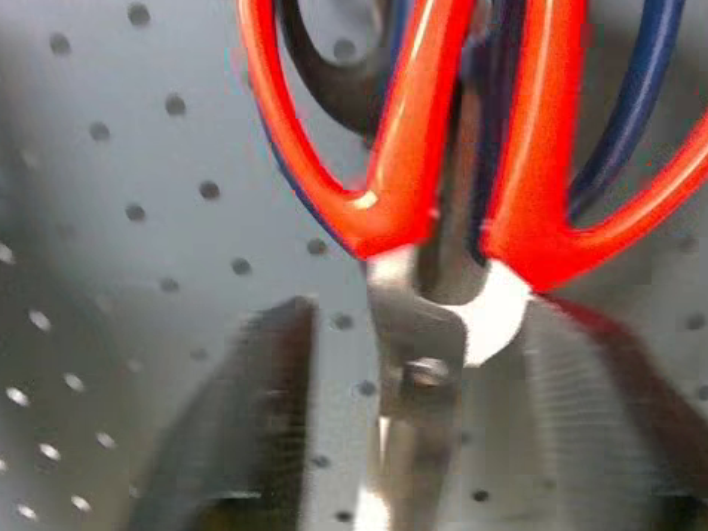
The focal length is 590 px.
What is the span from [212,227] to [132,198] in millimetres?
27

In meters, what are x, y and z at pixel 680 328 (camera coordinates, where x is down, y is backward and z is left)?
(0.020, -0.178, -0.101)

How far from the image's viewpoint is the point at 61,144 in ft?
0.587

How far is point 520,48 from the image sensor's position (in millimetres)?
91

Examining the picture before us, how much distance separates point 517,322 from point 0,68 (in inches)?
6.58

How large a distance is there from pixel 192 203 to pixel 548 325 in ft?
0.406

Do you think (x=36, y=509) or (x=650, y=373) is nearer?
(x=650, y=373)

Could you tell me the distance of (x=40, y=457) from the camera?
0.233 m

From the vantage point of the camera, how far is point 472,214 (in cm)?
9.9

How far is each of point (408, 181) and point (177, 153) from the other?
10.6 centimetres

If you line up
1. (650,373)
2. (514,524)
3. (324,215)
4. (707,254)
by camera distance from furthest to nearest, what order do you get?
(514,524), (707,254), (324,215), (650,373)

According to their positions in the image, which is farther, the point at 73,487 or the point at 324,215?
the point at 73,487

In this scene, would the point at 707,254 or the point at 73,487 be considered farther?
the point at 73,487

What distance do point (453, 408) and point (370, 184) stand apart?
44mm

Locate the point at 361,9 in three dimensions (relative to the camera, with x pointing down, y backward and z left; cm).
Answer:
(-6.7, -15.1, -0.2)

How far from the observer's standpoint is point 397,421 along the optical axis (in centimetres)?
10.8

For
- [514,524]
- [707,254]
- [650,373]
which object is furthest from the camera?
[514,524]

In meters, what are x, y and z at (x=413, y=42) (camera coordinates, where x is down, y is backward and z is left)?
(-0.033, -0.085, -0.009)

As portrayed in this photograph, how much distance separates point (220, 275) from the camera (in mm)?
188

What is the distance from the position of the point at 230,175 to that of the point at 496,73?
0.338 ft

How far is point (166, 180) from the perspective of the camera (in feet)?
0.585

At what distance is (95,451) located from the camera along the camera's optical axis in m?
0.228

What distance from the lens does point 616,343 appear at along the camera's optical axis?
79 mm
